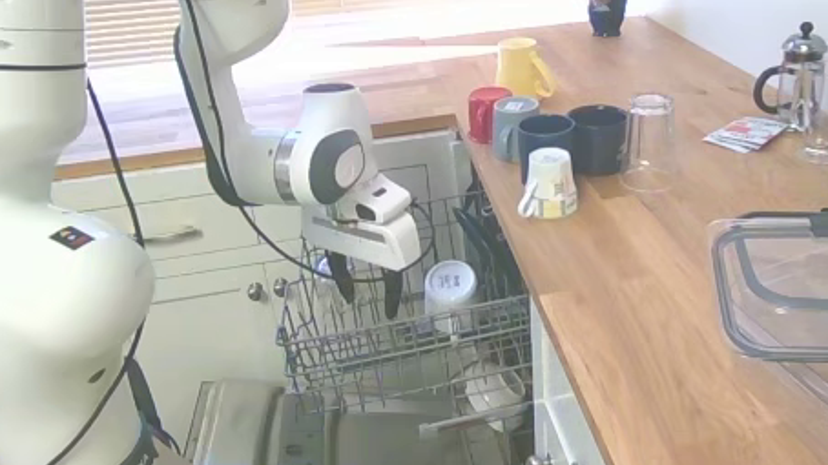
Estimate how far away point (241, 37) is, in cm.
72.4
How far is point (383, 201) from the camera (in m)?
0.946
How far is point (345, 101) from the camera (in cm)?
91.2
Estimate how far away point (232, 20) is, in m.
0.710
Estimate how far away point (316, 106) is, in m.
0.893
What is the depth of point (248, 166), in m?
0.855
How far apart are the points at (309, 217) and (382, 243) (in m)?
0.140
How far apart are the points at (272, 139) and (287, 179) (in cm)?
5.7
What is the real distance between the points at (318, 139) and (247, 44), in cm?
15.9
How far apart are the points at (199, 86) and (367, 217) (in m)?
0.271
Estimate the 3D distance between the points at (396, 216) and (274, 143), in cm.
19.3
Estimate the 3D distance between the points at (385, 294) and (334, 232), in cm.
11.5
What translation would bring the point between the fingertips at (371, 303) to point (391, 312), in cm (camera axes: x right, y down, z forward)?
3.5, 0.5, -3.6
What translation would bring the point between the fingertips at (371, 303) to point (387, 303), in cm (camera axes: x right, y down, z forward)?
3.1, -0.9, -4.1
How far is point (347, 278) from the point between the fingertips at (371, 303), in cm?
5.2
